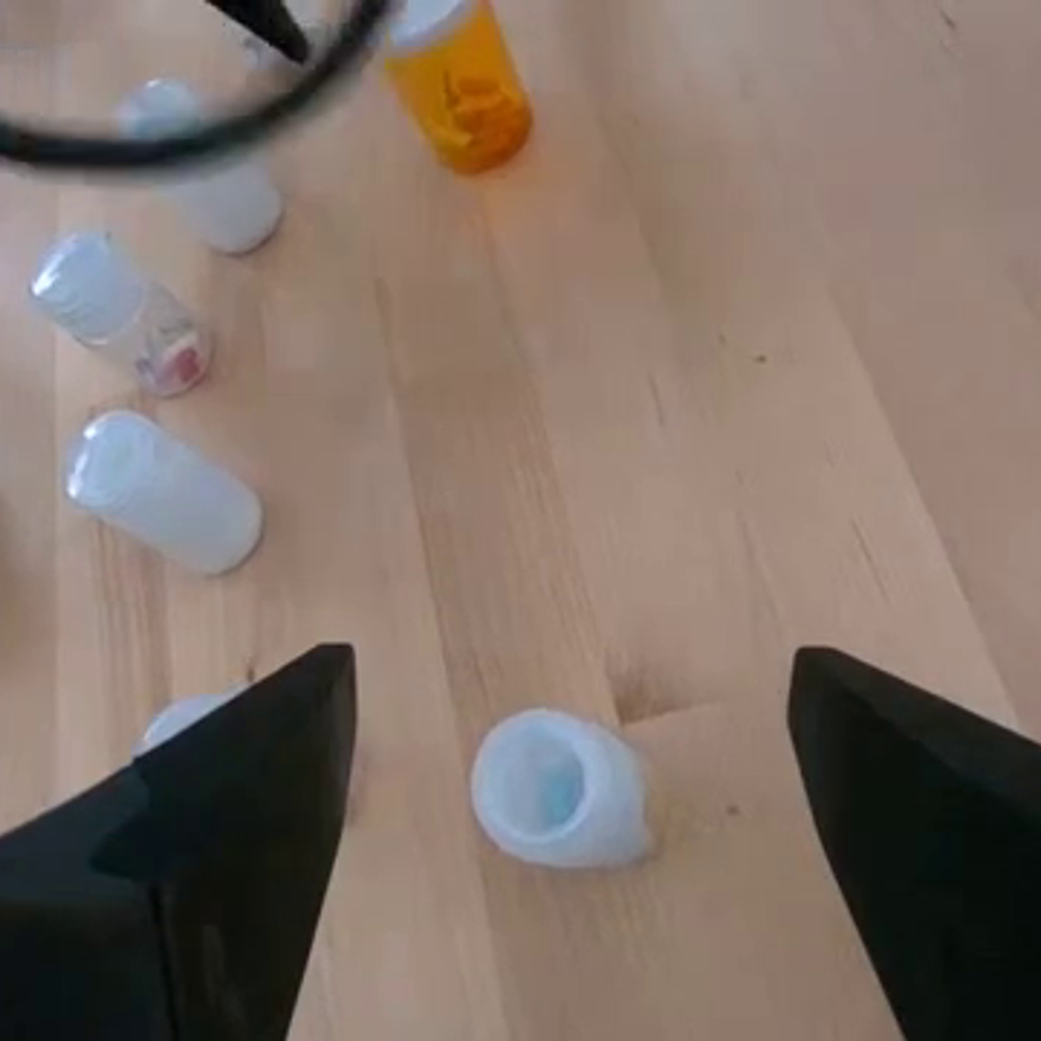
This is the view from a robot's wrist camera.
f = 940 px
Question: Does the small pale bottle at (143, 481) fit in 64 millimetres of space side to side? Yes or no?
Answer: Yes.

Question: From the image, estimate how long the vial at (99, 299) really is. [millimetres]
Answer: Best guess, 67 millimetres.

Question: Estimate the vial at (99, 299)'s real width, not how big it looks in the image. [millimetres]
Answer: About 30 millimetres.

Question: What is the length of the small pale bottle at (143, 481) at its widest or tallest, whichever is longer? [millimetres]
Answer: I make the small pale bottle at (143, 481) about 64 millimetres.

